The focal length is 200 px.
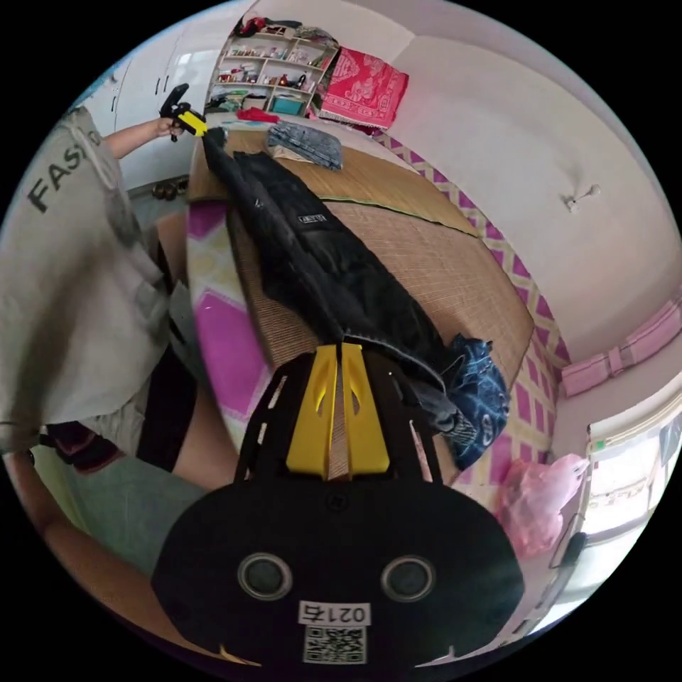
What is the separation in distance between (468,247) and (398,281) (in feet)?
3.437

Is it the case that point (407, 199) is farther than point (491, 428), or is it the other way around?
point (407, 199)

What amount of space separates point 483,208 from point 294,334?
2.199 m

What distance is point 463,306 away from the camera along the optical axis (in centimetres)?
76.9

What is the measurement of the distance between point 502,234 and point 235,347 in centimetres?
221.6

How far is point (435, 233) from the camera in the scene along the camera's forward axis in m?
0.989

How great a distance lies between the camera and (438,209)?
1238mm

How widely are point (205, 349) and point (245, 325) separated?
3.57 inches

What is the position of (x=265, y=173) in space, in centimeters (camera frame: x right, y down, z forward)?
(-30.7, -68.1, 57.8)

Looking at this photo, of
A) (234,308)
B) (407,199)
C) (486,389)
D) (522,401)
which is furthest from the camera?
(407,199)

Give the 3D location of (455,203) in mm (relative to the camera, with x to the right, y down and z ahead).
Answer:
(1135, -1494, 1585)

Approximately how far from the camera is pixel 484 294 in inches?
37.51

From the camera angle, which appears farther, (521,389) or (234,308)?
(521,389)

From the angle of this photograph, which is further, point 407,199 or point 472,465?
point 407,199

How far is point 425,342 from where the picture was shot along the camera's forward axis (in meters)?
0.532

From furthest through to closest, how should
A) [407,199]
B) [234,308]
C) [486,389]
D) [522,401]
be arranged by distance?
[407,199] → [522,401] → [486,389] → [234,308]

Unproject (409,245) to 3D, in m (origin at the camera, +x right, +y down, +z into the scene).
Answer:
(0.276, -0.439, 0.771)

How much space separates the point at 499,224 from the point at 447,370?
6.202 feet

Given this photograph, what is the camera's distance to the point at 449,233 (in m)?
1.108

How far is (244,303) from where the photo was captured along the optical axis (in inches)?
15.14

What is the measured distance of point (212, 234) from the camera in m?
0.419

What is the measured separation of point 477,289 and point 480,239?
1.076 meters

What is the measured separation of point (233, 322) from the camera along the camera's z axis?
363 millimetres
